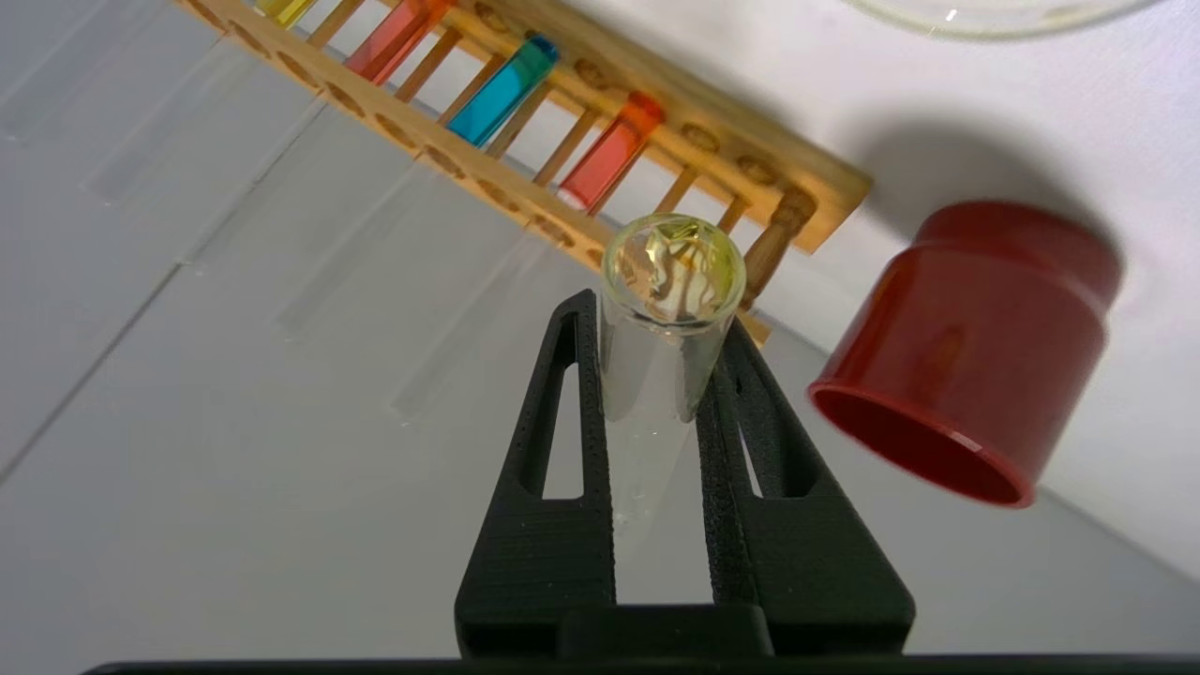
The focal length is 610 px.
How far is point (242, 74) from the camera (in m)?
0.49
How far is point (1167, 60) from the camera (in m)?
0.14
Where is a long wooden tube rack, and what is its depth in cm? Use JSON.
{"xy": [781, 184], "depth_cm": 26.2}
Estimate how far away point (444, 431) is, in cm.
43.8
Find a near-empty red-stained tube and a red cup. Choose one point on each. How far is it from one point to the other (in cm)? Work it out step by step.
Near-empty red-stained tube: pixel (614, 151), depth ~ 26.3 cm
Red cup: pixel (952, 381), depth ~ 19.1 cm
Gap in the image plane ~ 14.1 cm
Depth gap = 26.3 - 19.1 = 7.2 cm
Straight-line distance = sqrt(gap in the image plane**2 + depth gap**2) = sqrt(14.1**2 + 7.2**2) = 15.8 cm
